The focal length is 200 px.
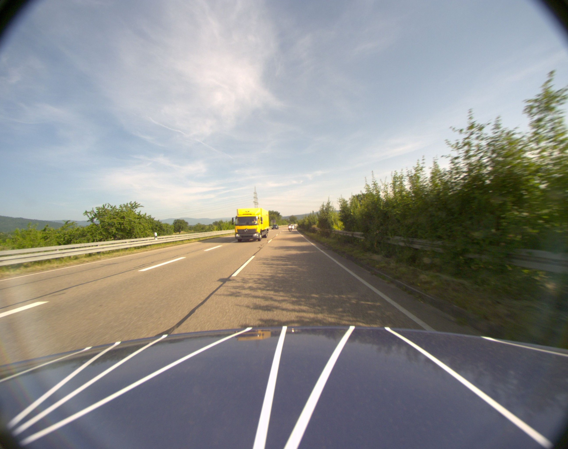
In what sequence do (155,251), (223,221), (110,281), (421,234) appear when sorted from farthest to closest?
1. (223,221)
2. (155,251)
3. (110,281)
4. (421,234)

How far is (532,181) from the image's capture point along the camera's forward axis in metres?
3.01

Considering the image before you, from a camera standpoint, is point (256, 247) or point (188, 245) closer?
point (256, 247)

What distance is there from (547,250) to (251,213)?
17.8 meters

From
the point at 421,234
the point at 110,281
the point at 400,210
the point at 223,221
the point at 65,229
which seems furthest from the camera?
the point at 223,221

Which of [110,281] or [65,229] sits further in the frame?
[65,229]

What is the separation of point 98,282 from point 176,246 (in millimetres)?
11695

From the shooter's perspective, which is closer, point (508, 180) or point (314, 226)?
point (508, 180)

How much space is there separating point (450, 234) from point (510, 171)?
1.52 m

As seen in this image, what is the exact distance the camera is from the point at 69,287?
6.05 metres

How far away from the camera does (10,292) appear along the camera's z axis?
577cm

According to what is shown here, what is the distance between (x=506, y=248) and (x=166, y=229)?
251 ft

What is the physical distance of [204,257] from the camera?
437 inches

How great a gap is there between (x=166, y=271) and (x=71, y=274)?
3.81 m

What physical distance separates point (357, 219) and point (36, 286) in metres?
11.9

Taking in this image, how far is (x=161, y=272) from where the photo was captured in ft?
25.4

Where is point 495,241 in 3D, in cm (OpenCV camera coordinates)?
(370, 26, 351)

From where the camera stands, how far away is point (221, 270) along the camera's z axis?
772cm

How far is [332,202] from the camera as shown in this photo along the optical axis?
1817 cm

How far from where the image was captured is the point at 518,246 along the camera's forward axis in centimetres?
316

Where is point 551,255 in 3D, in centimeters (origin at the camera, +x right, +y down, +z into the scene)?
(376, 40, 281)

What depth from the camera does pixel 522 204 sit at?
127 inches

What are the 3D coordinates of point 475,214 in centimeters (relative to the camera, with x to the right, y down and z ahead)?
(367, -23, 385)
